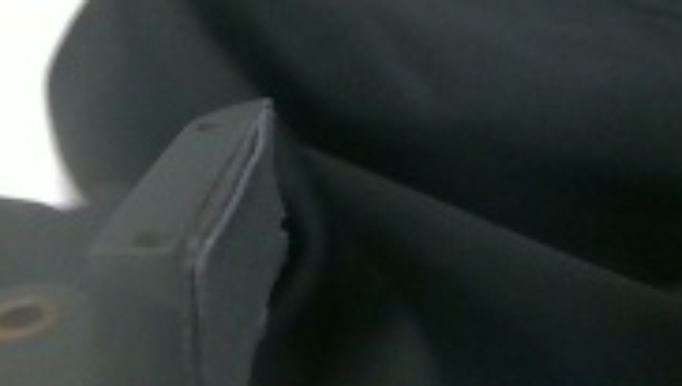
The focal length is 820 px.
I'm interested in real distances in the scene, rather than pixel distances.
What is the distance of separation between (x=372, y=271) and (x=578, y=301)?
38 millimetres

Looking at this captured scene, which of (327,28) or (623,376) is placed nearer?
(623,376)

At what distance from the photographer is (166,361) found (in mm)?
67

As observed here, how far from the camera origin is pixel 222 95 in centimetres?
16.8

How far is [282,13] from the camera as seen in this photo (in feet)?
0.591

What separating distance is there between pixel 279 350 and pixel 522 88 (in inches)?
2.84

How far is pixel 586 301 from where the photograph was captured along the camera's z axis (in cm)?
12.4

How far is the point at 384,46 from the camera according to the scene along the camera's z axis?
174 mm

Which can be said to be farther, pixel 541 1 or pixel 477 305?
pixel 541 1

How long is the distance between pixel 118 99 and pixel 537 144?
86 millimetres

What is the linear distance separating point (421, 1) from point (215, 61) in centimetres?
4.7

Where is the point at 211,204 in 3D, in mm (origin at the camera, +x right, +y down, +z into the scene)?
(-12, 1, 76)

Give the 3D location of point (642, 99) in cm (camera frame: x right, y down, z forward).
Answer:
(6.3, -1.9, 16.3)

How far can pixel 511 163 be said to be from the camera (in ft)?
0.532

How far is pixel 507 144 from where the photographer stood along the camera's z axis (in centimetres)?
16.3

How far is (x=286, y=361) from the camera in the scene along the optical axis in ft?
0.449

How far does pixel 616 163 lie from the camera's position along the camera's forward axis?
161 mm

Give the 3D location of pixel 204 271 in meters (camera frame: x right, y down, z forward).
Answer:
(-0.011, 0.006, 0.070)

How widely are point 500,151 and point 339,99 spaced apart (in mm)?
35

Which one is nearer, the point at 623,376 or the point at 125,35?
the point at 623,376

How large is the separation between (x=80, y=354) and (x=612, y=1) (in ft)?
0.482
